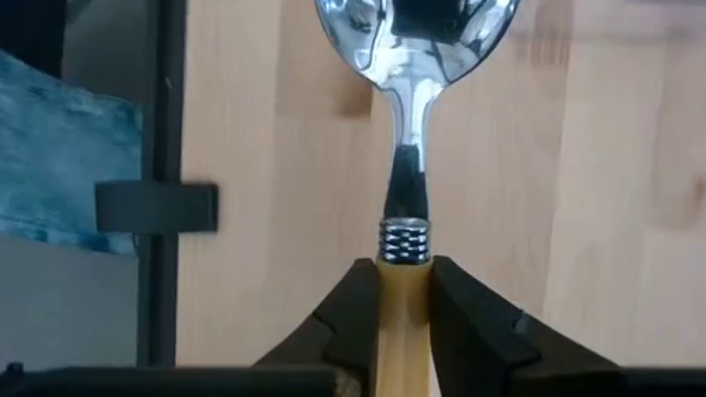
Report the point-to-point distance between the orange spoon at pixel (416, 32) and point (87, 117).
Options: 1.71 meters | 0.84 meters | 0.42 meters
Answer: 0.42 meters
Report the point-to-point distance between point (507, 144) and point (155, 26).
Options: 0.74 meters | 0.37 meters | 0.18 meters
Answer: 0.18 meters
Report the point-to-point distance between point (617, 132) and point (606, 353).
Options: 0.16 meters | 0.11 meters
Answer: 0.11 meters
